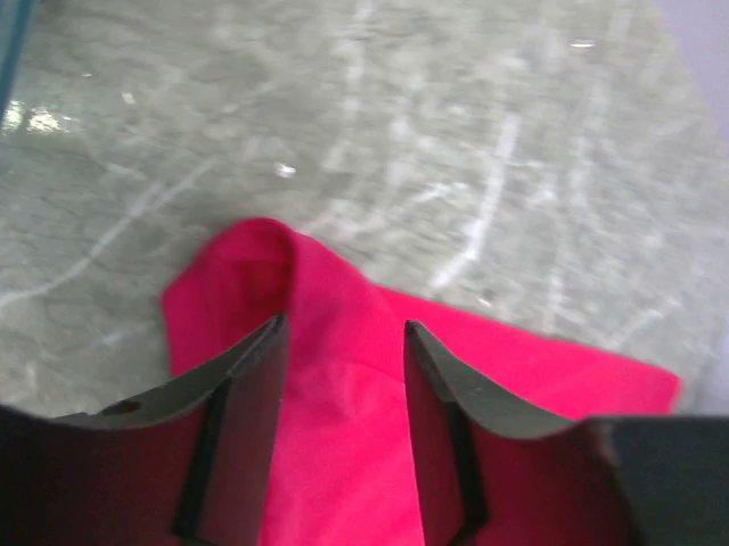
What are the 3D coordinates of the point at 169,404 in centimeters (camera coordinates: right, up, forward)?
(-3.4, -2.2, 7.7)

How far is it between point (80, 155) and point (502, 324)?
274mm

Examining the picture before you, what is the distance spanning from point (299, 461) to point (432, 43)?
0.237 m

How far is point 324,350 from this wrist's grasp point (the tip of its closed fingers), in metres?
0.075

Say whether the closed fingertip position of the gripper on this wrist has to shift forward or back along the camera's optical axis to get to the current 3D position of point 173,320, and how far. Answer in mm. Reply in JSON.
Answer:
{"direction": "forward", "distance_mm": 38}

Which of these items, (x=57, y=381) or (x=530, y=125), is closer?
(x=57, y=381)

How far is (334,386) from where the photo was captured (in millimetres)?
225

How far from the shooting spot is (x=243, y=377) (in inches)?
3.81

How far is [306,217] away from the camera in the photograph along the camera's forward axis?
0.220 m

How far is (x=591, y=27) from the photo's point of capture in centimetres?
32.5

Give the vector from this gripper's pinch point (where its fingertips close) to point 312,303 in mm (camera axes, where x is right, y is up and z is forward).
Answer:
(-18, 5, 64)

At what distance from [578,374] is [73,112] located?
415 mm

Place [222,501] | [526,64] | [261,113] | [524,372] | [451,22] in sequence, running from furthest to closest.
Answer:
[524,372], [526,64], [451,22], [261,113], [222,501]

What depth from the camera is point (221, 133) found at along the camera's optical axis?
0.188 meters

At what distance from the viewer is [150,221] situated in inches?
7.03

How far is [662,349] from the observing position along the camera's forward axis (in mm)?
542

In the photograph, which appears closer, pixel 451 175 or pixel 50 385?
pixel 50 385

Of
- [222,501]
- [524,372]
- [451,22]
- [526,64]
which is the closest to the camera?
[222,501]

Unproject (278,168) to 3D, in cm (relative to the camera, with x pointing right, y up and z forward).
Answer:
(-3.9, 5.0, 20.6)

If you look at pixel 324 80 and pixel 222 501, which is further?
pixel 324 80

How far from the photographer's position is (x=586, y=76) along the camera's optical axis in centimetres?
33.2

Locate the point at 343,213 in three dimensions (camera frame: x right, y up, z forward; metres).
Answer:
(-0.010, 0.032, 0.232)

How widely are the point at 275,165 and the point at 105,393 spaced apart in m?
0.121

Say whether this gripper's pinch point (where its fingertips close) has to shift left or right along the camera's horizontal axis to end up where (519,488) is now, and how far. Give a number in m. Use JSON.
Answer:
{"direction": "right", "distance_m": 0.024}

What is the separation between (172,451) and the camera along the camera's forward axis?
62 millimetres

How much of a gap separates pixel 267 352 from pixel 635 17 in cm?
41.0

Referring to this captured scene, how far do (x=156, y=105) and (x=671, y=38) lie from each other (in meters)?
0.447
